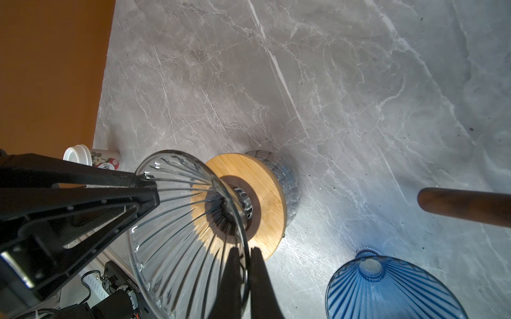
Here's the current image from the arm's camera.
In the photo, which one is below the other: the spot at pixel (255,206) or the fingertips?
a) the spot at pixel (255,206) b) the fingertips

b

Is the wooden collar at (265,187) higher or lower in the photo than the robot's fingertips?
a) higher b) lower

a

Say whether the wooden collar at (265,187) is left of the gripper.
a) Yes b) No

b

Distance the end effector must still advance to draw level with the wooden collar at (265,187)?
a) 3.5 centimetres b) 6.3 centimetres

b

